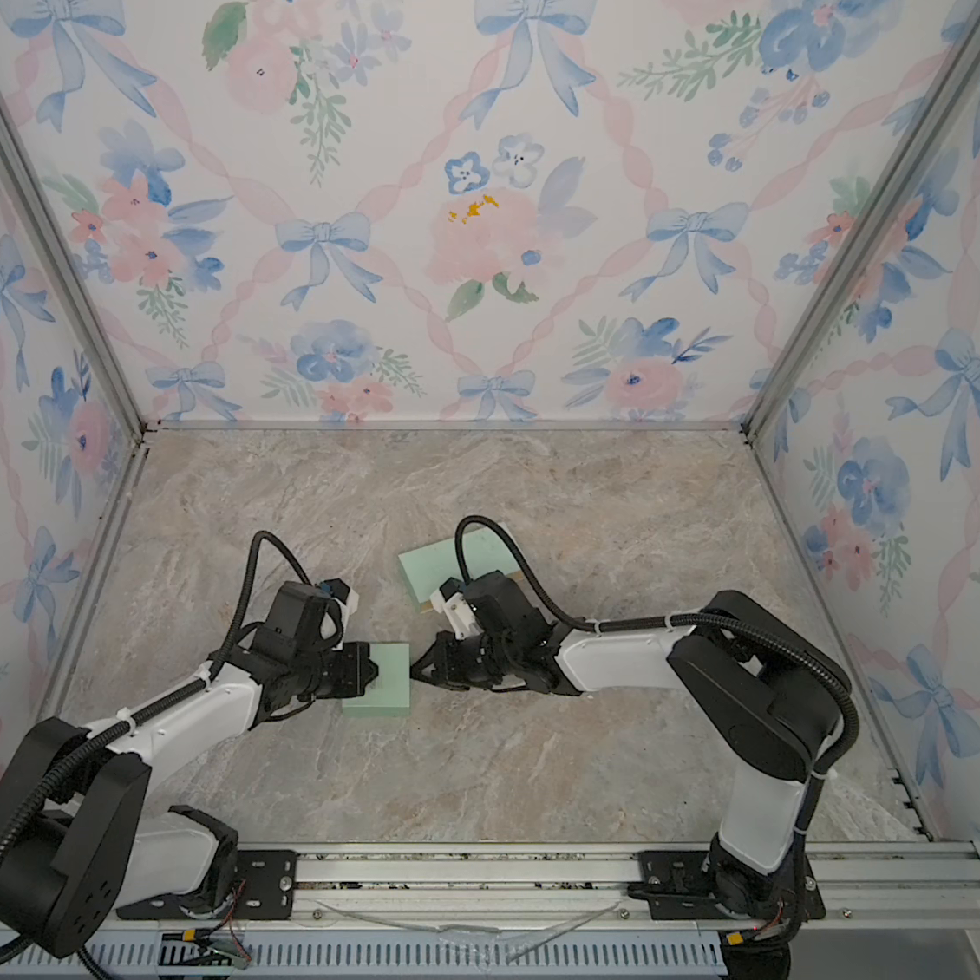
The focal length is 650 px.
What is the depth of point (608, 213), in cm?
95.9
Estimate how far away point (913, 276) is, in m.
0.892
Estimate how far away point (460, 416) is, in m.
1.262
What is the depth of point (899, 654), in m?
0.911
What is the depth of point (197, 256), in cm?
100.3
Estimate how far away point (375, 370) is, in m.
1.183
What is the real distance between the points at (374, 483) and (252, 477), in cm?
21.7
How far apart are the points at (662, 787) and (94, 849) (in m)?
0.689
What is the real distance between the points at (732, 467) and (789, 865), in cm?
71.1
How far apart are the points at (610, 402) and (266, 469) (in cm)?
65.9
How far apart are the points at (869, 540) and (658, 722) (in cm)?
43.1
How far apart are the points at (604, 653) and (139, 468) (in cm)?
91.1
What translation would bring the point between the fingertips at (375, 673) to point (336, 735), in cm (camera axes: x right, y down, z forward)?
-5.2, 7.9, -1.3
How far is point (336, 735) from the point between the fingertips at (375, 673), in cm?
9.7
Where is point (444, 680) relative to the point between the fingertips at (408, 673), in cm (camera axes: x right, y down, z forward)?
4.5, -1.9, -10.0
